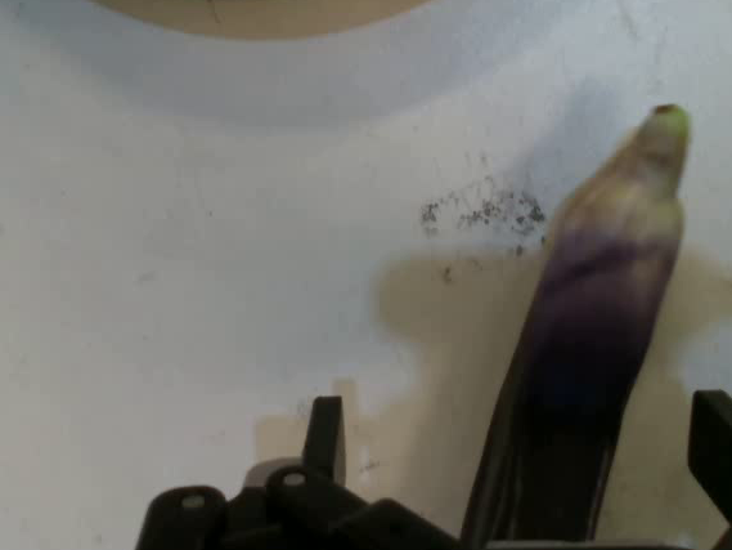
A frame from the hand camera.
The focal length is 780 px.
Prompt: Which is at a greater distance from the camera, the spot at pixel column 618, row 17 or the spot at pixel column 268, row 242?
Response: the spot at pixel column 268, row 242

Prompt: Which of these two is further from the camera: the spot at pixel column 247, row 505, the spot at pixel column 727, row 4?
Response: the spot at pixel column 727, row 4

Prompt: Work out whether the spot at pixel column 458, row 80 or the spot at pixel column 25, row 350 is the more distant one.
Response: the spot at pixel column 25, row 350

